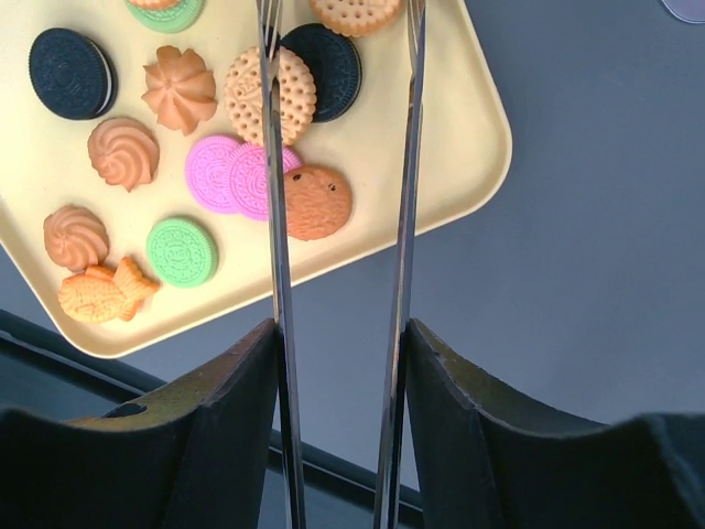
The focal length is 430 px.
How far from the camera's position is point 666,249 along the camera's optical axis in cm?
22.3

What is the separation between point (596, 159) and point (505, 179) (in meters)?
0.045

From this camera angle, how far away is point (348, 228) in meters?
0.245

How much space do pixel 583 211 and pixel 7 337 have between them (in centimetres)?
40.4

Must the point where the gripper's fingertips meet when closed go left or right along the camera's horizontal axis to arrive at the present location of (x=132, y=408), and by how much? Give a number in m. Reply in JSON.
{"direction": "left", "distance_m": 0.034}

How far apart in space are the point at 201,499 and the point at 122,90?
0.803 feet

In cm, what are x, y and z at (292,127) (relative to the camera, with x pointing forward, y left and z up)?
(21.0, 2.9, 6.9)

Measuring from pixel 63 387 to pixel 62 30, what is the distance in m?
0.243

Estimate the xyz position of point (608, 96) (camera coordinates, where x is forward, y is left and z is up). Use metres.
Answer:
(0.206, -0.124, 0.083)

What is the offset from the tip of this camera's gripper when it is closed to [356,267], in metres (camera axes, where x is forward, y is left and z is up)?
(0.105, -0.006, 0.021)

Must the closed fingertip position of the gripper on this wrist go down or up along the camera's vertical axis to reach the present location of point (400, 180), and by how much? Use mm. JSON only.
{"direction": "up", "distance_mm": 67}

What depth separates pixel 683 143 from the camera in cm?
20.7

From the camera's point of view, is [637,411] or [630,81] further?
[637,411]

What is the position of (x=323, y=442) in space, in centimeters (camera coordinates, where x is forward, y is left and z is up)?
(30.0, 2.0, -12.1)

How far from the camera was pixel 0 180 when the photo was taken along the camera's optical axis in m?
0.271

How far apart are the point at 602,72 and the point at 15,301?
1.276 ft

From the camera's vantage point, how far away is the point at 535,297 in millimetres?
242

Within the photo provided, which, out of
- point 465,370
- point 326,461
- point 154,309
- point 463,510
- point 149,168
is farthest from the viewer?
point 326,461

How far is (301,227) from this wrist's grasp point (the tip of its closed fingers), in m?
0.099

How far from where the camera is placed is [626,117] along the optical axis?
208 millimetres

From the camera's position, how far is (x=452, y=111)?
0.218 meters

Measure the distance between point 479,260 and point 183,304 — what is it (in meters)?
0.186

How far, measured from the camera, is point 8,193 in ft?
0.896

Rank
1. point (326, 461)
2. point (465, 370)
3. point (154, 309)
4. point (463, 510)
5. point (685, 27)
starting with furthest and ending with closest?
point (326, 461) > point (154, 309) > point (685, 27) > point (465, 370) > point (463, 510)

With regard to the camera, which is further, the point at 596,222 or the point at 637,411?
the point at 637,411

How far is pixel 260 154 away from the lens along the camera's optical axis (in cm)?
23.0

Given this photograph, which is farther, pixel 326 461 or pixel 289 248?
pixel 326 461
